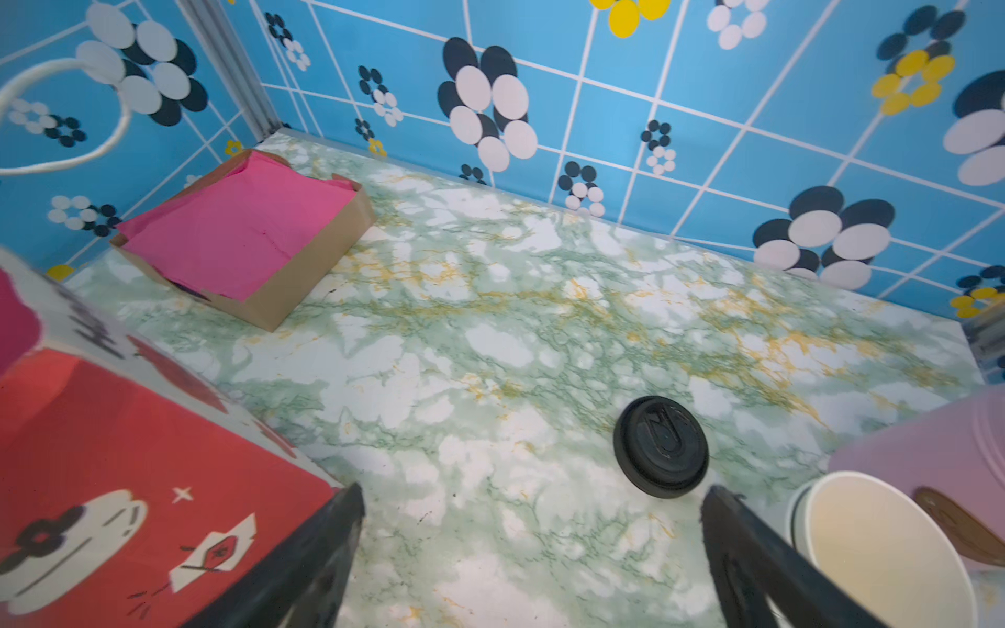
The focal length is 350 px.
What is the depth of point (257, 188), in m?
0.493
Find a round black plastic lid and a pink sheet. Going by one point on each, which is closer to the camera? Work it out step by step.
Round black plastic lid: pixel (661, 446), depth ≈ 33.0 cm
Pink sheet: pixel (221, 236), depth ≈ 44.3 cm
Depths: 33.0 < 44.3
Closer: round black plastic lid
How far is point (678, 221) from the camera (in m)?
0.534
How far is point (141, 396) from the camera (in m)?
0.139
